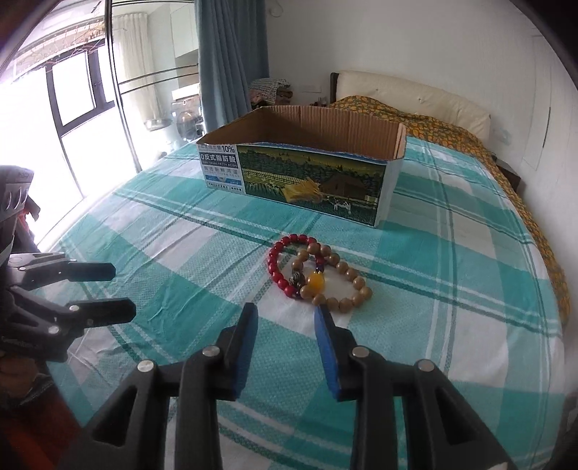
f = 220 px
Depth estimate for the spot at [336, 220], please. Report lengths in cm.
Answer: 26.2 cm.
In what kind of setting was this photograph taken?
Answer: The photograph was taken in a bright indoor room with a bed.
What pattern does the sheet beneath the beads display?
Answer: A plaid pattern
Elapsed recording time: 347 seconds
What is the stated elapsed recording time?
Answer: 347 seconds
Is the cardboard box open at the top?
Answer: Yes, it is open.
